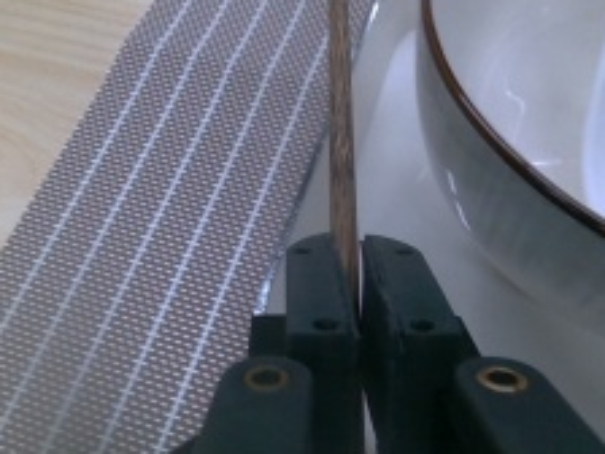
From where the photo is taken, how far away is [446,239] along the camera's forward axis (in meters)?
0.155

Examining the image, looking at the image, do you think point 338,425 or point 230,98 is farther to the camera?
point 230,98

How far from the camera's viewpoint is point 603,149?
0.129 metres

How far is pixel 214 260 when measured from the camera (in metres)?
0.155

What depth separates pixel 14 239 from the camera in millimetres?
161

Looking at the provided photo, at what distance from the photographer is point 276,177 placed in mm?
167

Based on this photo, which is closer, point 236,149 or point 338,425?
point 338,425

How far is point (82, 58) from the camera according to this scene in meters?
0.194

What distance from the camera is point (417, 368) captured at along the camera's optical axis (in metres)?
0.075

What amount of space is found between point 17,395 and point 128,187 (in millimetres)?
62

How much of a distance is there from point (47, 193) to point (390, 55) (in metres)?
0.111

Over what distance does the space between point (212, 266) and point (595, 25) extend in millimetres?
106

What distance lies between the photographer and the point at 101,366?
0.467 ft

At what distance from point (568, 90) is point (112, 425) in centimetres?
13.0

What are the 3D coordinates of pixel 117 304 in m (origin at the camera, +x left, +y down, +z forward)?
(0.048, 0.020, 0.150)

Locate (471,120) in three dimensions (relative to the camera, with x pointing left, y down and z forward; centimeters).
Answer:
(-2.6, -1.6, 9.0)

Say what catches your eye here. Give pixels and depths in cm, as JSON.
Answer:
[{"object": "white ceramic bowl", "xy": [590, 249], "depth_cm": 8.4}]
